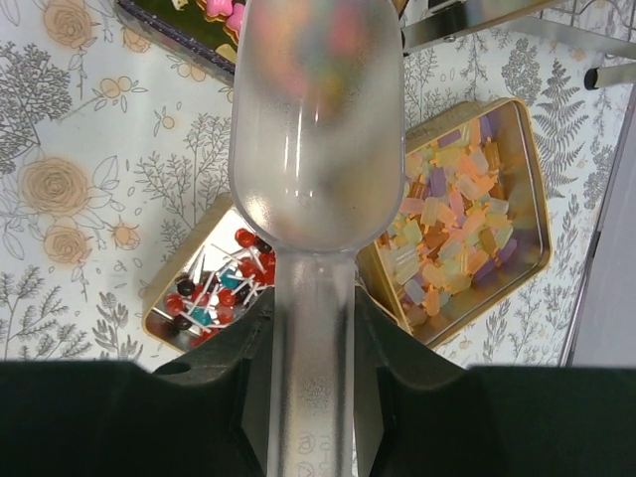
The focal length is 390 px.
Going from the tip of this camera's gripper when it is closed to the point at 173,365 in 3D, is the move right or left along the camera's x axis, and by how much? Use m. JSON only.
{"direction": "left", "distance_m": 0.026}

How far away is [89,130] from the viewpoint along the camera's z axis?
10.49 inches

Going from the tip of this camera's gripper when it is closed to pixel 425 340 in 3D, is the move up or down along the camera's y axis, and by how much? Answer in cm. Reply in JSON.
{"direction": "down", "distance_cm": 7.5}

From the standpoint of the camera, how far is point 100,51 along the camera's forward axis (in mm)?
258

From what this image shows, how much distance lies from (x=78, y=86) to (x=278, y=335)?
9.69 inches

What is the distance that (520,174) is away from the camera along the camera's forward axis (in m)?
0.387

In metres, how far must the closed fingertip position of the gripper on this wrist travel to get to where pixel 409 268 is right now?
0.249

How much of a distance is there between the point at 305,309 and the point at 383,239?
0.836 ft

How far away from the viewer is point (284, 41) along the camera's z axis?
111 mm

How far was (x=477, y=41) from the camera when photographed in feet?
1.213

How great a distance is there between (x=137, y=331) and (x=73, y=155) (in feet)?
0.460

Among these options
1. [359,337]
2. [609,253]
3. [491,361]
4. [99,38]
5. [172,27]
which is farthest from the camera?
[609,253]

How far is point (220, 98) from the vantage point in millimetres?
294

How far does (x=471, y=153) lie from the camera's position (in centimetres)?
37.9

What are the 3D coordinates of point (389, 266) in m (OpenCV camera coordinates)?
(0.067, 0.023, 0.370)

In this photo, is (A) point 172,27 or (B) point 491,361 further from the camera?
(B) point 491,361

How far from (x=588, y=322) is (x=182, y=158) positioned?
58.3 centimetres

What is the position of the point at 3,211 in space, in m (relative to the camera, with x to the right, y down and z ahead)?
(-0.210, -0.021, 0.258)

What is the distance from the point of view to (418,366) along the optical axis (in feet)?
0.242

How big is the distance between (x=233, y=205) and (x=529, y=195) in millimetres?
298

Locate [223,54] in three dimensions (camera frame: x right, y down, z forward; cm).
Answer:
(-6.8, -13.5, 27.7)

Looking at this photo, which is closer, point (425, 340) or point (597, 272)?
point (425, 340)

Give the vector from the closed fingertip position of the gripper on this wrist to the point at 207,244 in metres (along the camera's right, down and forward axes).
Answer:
(-0.088, -0.017, 0.166)

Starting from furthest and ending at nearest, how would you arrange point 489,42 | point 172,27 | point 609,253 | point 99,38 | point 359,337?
point 609,253
point 489,42
point 99,38
point 172,27
point 359,337

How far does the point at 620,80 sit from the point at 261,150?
48.1cm

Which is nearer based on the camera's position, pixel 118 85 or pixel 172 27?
pixel 172 27

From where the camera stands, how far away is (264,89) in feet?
0.368
